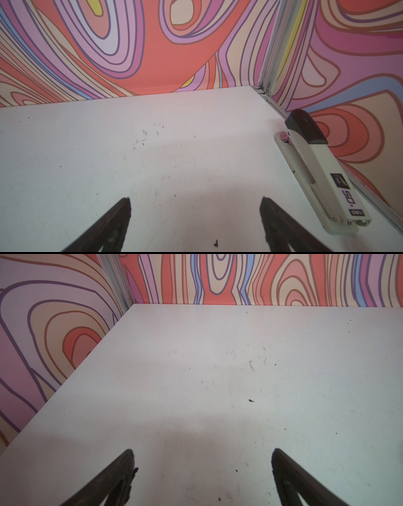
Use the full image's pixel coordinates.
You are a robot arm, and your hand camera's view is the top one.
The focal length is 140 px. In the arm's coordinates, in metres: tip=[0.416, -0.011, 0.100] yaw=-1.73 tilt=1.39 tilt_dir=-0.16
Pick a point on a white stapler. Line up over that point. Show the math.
White stapler: at (320, 172)
Spot straight below the gripper: (194, 250)
Offset right in the picture ≈ 0.151 m
Offset up in the picture ≈ 0.061 m
Picture right, in the arm's axes = (cos(yaw), sin(yaw)) = (cos(-1.73), sin(-1.73)) = (-0.159, -0.987)
Picture up, in the arm's axes = (-sin(yaw), cos(yaw)) = (0.987, -0.159)
Move = offset right × picture right + offset up × picture up = 0.151 × (-0.159, -0.987) + 0.061 × (0.987, -0.159) = (0.036, -0.159) m
New position = tip + move = (0.416, -0.011) + (0.036, -0.159) = (0.452, -0.170) m
Distance to move = √(0.036² + (-0.159)²) = 0.163 m
Lined up to begin with (within 0.02 m)? 0.163 ≥ 0.02, so no
